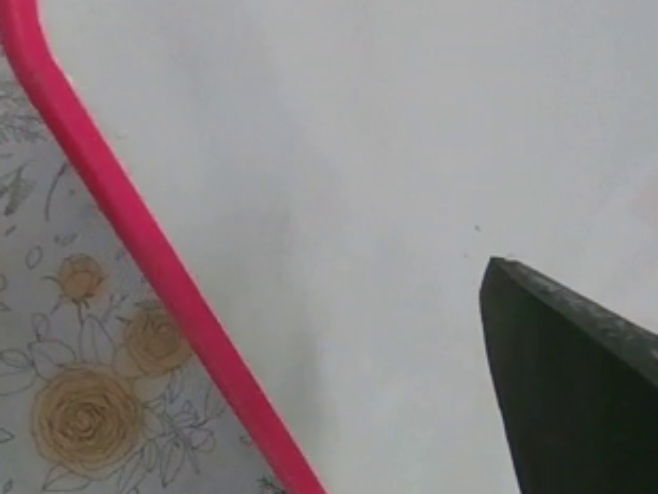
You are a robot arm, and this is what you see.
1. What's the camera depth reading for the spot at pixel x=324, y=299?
19.9 centimetres
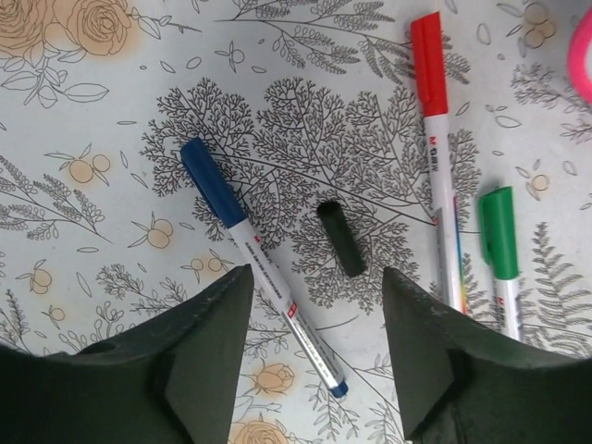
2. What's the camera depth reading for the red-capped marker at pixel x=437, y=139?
16.6 centimetres
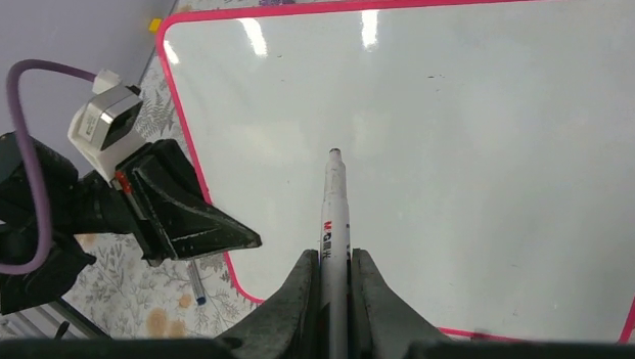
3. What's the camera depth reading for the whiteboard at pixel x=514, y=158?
27.3 centimetres
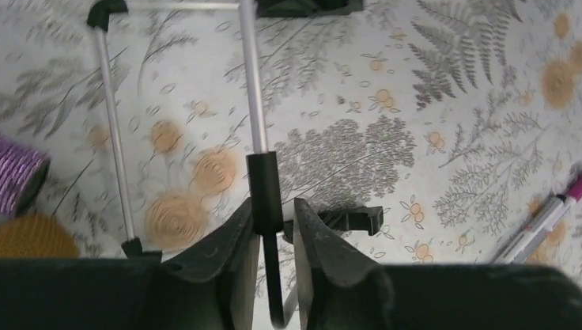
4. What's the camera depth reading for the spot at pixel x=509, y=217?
31.7 centimetres
